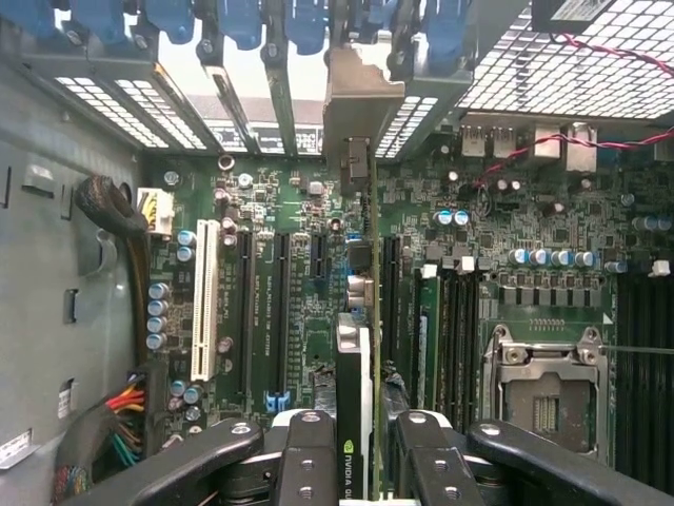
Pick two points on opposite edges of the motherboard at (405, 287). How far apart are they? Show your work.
Actual size ~ 27.2 cm
Edges: (152, 272), (615, 300)
Size in the image = sqrt((615 - 152)**2 + (300 - 272)**2) = 464 px
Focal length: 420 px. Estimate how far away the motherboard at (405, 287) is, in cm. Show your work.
Depth = focal length * actual size / size in the image = 420 * 27.2 / 464 = 24.6 cm
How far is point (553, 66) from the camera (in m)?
0.162
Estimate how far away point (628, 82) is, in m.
0.173
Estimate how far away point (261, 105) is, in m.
0.168
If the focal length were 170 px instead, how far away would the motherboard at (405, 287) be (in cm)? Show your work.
Depth = focal length * actual size / size in the image = 170 * 27.2 / 464 = 10.0 cm
